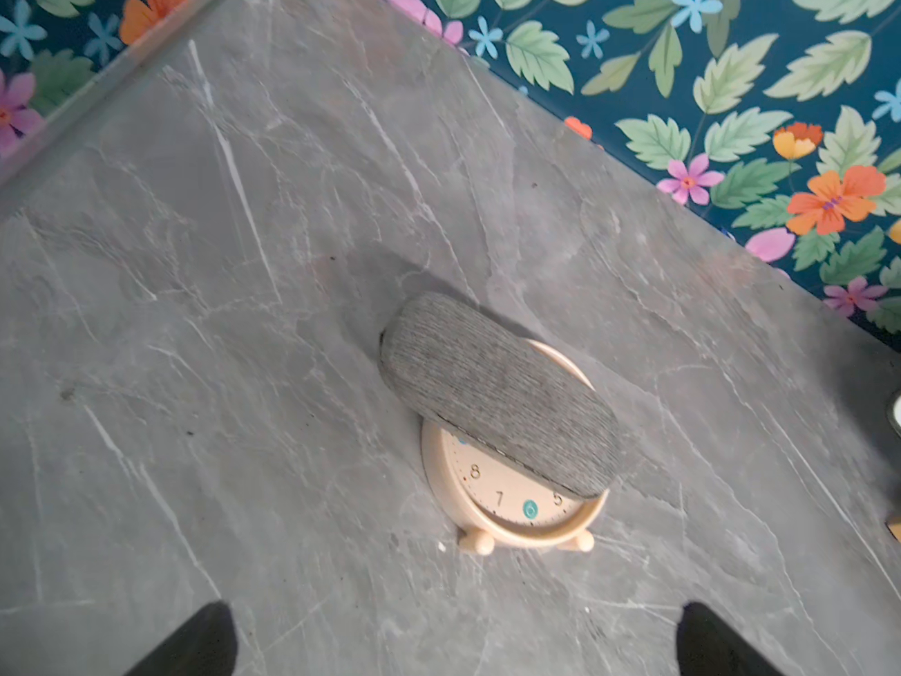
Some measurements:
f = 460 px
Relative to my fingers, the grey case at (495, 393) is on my right.
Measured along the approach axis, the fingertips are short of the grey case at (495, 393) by 15 cm.
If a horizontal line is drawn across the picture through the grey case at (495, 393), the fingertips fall below it.
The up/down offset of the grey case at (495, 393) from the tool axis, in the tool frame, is 4 cm down.
